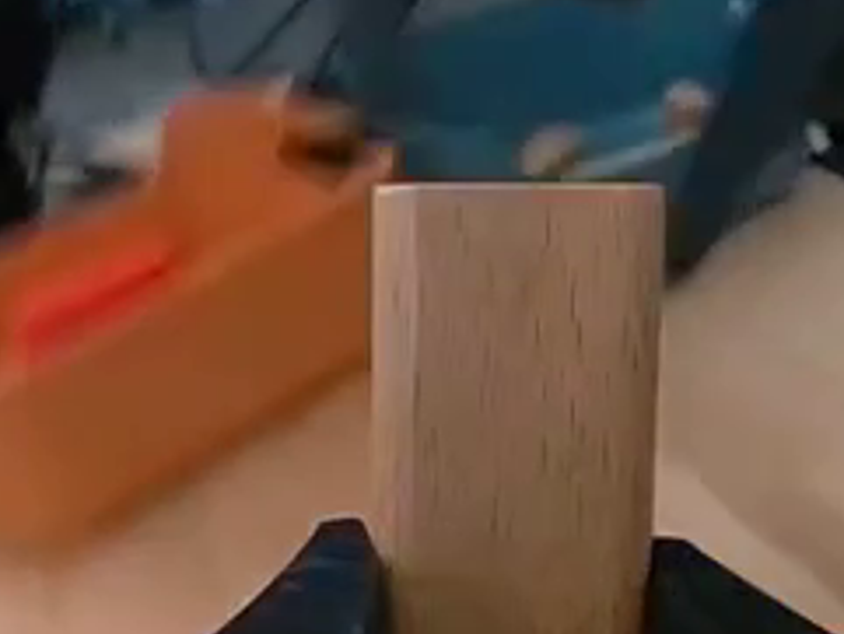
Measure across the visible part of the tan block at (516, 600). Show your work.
Actual size ~ 2.0 cm
Edge pixels: (393, 600), (642, 600)
Size in pixels = 642 - 393 = 249 px
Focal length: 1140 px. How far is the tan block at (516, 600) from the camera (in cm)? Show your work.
Depth = focal length * actual size / size in pixels = 1140 * 2.0 / 249 = 9.2 cm
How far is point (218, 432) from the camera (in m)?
0.410
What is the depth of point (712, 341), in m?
0.440
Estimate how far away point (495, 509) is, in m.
0.090
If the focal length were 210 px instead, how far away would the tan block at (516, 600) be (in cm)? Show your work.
Depth = focal length * actual size / size in pixels = 210 * 2.0 / 249 = 1.7 cm
